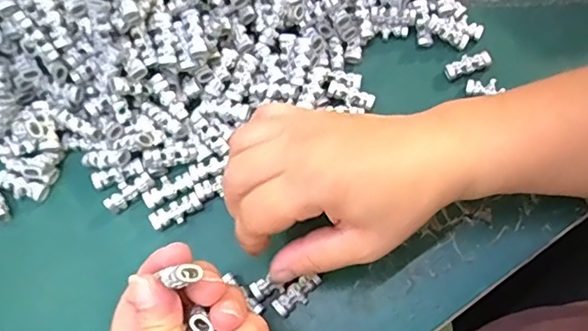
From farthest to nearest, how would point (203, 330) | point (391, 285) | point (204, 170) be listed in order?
point (204, 170)
point (391, 285)
point (203, 330)

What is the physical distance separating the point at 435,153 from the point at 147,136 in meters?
0.176

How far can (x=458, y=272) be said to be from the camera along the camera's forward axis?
302 millimetres

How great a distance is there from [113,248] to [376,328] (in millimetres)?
161

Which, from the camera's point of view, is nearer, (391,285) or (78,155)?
(391,285)

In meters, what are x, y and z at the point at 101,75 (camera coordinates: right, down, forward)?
(-0.112, -0.053, 0.340)

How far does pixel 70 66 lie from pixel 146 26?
0.162 feet

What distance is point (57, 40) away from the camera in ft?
1.107

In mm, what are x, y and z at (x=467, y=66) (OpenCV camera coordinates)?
(114, -65, 340)

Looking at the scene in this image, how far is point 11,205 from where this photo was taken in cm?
34.6

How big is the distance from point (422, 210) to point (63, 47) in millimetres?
232

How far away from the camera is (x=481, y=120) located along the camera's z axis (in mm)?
265

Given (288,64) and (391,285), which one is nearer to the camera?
(391,285)

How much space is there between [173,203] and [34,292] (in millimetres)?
93

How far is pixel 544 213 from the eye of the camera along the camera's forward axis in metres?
0.309

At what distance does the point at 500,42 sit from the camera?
1.135 ft

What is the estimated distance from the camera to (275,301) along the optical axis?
302 millimetres

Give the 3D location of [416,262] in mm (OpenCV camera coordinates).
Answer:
(72, 57, 307)

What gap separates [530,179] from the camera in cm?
26.4

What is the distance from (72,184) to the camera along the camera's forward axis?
0.348 m

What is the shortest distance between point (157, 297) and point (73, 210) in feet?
0.424

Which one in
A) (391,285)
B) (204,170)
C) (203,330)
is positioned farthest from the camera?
(204,170)

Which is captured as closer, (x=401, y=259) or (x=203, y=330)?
(x=203, y=330)
